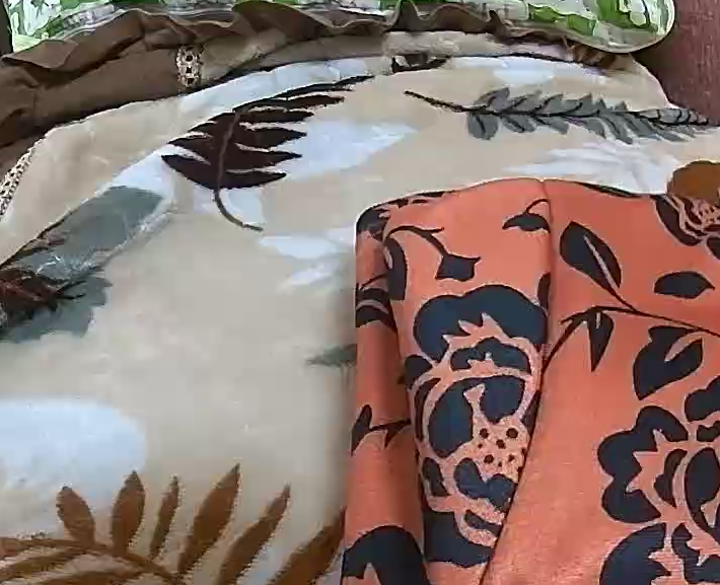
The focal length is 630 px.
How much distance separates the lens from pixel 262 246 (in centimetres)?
27.9

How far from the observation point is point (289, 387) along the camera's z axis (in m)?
0.21

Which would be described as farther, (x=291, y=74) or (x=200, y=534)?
(x=291, y=74)

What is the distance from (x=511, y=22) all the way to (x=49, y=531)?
391 millimetres

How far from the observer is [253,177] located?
318mm

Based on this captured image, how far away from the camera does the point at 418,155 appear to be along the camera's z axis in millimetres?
331

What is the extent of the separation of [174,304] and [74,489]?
0.09m

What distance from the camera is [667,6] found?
371 mm

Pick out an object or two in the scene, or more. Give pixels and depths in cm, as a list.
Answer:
- bed blanket (124,294): 25.9 cm
- leaf-print blanket (124,437): 19.5 cm

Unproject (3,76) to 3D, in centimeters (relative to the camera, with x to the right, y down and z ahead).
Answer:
(-22.5, -15.8, 35.3)

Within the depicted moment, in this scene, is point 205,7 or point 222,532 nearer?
point 222,532

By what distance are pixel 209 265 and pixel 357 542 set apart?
163 millimetres

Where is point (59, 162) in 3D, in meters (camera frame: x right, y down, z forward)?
(-0.163, -0.080, 0.318)

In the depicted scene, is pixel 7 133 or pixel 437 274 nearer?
pixel 437 274

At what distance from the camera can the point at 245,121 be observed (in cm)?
32.2

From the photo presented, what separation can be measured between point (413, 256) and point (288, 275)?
0.10m

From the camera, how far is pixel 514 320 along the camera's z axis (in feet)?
0.48

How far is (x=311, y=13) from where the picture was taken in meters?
0.35
